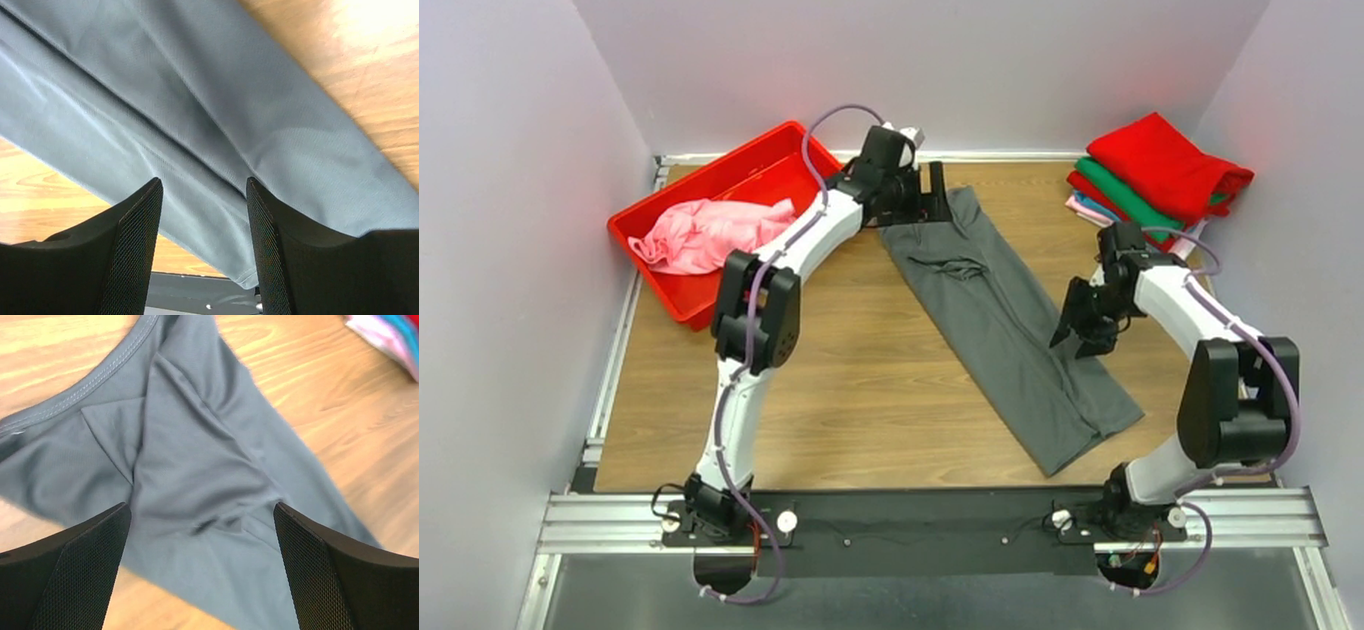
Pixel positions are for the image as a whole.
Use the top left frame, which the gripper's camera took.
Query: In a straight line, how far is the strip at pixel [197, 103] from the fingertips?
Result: 0.052 m
